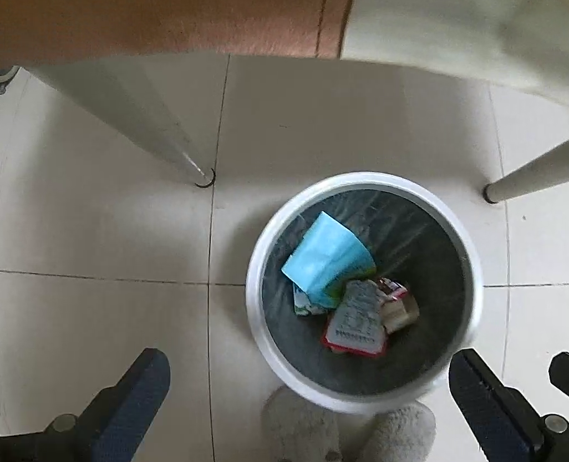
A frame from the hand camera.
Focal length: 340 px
> For this image, determine the depth of the tiled floor at (x=94, y=231). Reply in plain English.
Maybe 53.0 cm.
> How much more distant than the spot at (x=451, y=290) is the spot at (x=558, y=285)? Reply in plain English.
by 18.1 cm
> Check whether the light blue packet at (x=323, y=252) lies at a greater depth than the spot at (x=483, y=188).
No
> How far is the spot at (x=66, y=390) from me, looking through this camera? Reply in plain English.
The spot at (x=66, y=390) sits about 49.8 cm away.
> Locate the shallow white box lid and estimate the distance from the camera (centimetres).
I don't see any shallow white box lid in this image.
> Where in the image do you see the white trash bin, and how far from the camera (in centimetres)?
(x=473, y=285), 28.6 cm
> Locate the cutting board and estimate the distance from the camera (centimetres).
I can't tell, because I don't see any cutting board.
